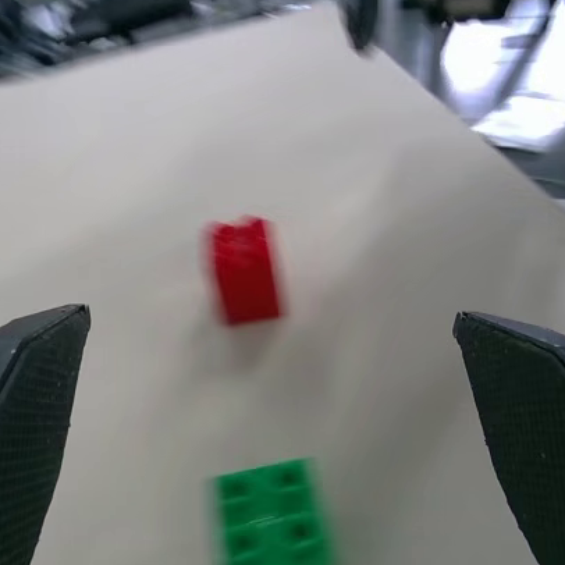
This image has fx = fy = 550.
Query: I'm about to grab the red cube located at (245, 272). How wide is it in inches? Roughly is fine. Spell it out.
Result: One inch
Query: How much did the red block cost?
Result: I can't tell its price from a photo.
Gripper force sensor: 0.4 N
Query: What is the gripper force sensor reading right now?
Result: It reads 0.4 N.
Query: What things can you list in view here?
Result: A red block, a green block, a pale tabletop and two dark gripper fingers.
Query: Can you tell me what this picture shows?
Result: A gripper with two dark fingers is over a pale tabletop holding a red block and a green block, with a blurry background beyond the table's edge.
